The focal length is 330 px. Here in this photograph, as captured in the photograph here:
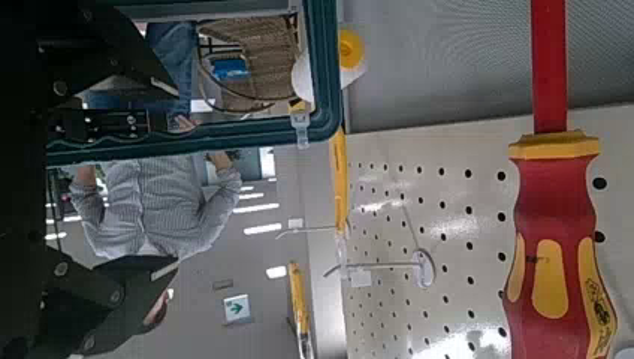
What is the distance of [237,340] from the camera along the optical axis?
2.919 meters

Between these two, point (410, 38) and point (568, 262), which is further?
point (410, 38)

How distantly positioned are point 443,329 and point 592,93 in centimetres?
22.2

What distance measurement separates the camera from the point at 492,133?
0.737 feet

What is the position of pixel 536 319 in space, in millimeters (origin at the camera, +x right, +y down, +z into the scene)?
(75, 47, 110)

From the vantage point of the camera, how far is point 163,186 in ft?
4.161

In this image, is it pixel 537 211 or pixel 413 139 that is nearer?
pixel 537 211

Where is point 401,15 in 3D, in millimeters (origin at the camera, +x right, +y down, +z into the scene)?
(88, -180, 346)

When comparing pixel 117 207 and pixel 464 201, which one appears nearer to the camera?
pixel 464 201

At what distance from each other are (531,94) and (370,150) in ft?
0.596

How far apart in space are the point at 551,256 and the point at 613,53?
0.149 m

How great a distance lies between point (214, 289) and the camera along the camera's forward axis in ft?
10.220

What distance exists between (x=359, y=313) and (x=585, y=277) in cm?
39.6

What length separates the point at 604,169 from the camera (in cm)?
16.5

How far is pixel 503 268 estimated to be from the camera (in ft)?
0.750

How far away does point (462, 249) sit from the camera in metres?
0.262

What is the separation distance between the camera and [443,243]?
0.284m

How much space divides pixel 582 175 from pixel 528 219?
0.069 feet

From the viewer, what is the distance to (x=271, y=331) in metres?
3.014

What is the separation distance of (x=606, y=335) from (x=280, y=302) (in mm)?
3296

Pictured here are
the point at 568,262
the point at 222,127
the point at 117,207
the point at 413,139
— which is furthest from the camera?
the point at 117,207

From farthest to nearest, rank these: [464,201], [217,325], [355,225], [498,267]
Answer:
[217,325] → [355,225] → [464,201] → [498,267]

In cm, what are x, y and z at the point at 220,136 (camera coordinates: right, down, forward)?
(-4.2, -2.0, 14.0)
